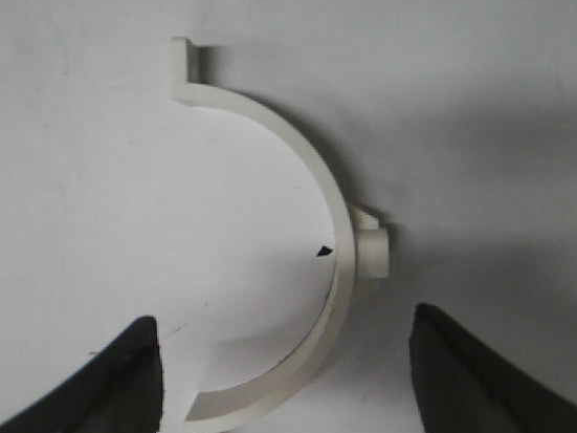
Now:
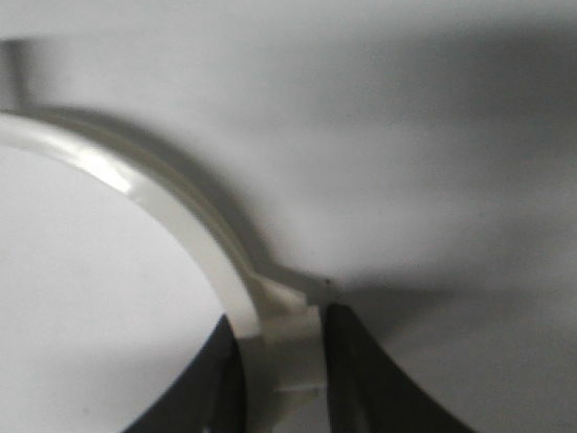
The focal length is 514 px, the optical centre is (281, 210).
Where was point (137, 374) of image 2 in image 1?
[242, 277]
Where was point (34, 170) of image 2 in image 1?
[183, 141]
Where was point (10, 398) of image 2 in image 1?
[157, 293]
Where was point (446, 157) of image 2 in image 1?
[444, 134]
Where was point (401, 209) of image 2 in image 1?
[416, 167]
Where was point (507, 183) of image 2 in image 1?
[483, 151]
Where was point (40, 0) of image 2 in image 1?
[194, 36]
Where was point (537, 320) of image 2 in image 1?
[505, 241]
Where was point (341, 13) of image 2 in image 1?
[379, 45]
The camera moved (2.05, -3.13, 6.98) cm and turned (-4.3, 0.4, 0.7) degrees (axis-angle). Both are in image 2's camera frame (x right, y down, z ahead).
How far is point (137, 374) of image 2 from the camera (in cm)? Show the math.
Same point in image 1: (242, 277)
Lens distortion: small
Without the rotation = (242, 277) rotated by (4.3, -0.4, -0.7) degrees = (239, 239)
Parallax in y = 239 - 374 = -135 px
Pixels from centre = 239 - 210 = 29 px
Depth = (focal length * move down - pixels from centre * move ahead) / parallax = (514 * (-3.13) - 29 * 6.98) / (-135) = (-1608.82 - 202.42) / (-135) = -1811.24 / (-135) = 13.4 cm
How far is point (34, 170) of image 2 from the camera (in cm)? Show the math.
Same point in image 1: (183, 141)
Lens distortion: small
Without the rotation = (183, 141) rotated by (4.3, -0.4, -0.7) degrees = (177, 102)
Parallax in x = 177 - 34 = 143 px
Pixels from centre = 177 - 281 = -104 px
Depth = (focal length * move right - pixels from centre * move ahead) / parallax = (514 * 2.05 - (-104) * 6.98) / 143 = (1053.7 - (-725.92)) / 143 = 1779.62 / 143 = 12.4 cm
